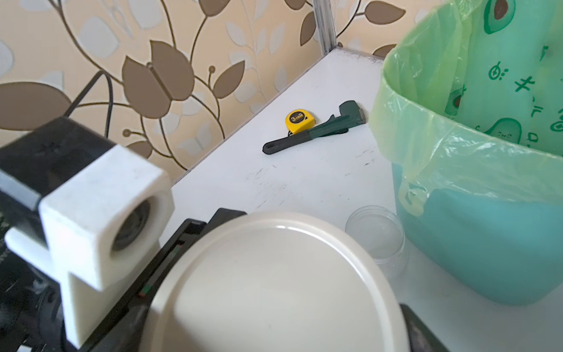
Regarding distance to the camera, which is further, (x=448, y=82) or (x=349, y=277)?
(x=448, y=82)

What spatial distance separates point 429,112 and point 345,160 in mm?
336

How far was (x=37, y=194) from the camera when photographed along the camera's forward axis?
3.11 inches

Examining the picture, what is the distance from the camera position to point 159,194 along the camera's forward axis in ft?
0.327

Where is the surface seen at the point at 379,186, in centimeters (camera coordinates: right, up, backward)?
(16.8, -1.5, -50.7)

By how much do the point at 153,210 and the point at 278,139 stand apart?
0.558 metres

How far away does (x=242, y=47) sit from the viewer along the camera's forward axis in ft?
2.258

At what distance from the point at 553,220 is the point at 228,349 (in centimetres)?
24.8

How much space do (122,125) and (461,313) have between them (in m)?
0.656

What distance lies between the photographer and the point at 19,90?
464 mm

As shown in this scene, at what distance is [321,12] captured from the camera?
0.768 m

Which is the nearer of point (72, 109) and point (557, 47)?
point (557, 47)

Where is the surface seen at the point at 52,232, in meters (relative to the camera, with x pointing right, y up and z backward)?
(-0.068, -0.015, -0.082)

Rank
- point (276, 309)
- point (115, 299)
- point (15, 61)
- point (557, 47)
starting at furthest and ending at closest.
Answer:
point (15, 61) > point (557, 47) > point (115, 299) > point (276, 309)

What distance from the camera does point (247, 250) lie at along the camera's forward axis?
0.351 feet

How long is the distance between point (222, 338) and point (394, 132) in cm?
21.7

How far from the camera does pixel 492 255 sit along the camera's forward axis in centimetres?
29.5

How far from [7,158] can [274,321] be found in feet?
0.314

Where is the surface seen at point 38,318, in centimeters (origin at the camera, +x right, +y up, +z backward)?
(-13.5, -7.3, -15.4)

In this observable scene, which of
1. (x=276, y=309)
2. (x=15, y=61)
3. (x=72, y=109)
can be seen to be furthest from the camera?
(x=72, y=109)

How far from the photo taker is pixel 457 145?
208 mm

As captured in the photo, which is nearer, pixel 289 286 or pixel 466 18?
pixel 289 286

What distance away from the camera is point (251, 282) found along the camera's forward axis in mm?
100
